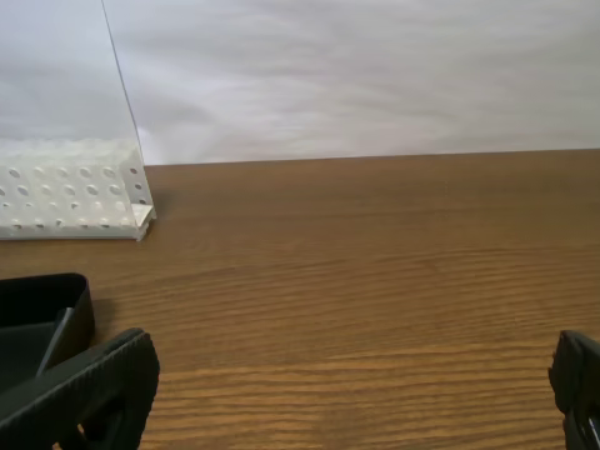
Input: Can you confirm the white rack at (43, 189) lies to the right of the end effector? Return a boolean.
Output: false
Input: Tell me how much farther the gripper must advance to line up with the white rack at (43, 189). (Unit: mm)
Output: 272 millimeters
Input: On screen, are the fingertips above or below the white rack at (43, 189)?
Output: below
